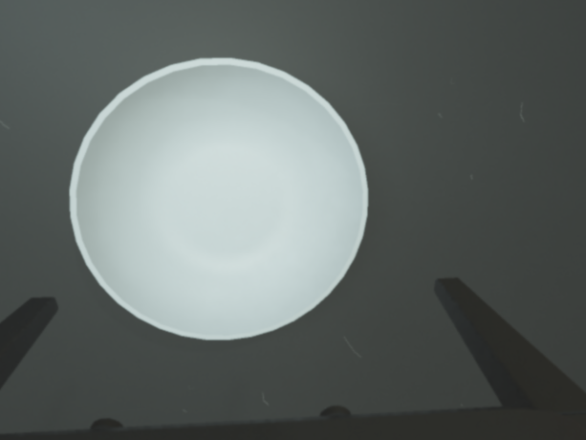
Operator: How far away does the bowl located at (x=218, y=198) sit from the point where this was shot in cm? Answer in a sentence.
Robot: The bowl located at (x=218, y=198) appears at a camera distance of 25.0 centimetres.
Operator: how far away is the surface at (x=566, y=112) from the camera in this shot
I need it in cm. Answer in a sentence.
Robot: The distance from the camera to the surface at (x=566, y=112) is 28.1 centimetres.
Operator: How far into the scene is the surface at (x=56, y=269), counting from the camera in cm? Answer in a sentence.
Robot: Looking through the camera, the surface at (x=56, y=269) is about 24.9 centimetres away.
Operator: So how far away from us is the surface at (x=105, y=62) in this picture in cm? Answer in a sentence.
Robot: The surface at (x=105, y=62) appears at a camera distance of 21.7 centimetres.
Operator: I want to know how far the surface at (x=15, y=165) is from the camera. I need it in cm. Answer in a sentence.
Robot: Seen from the camera, the surface at (x=15, y=165) lies at a depth of 22.5 centimetres.
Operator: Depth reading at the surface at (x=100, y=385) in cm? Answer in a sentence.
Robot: In this image, the depth of the surface at (x=100, y=385) is roughly 28.2 centimetres.
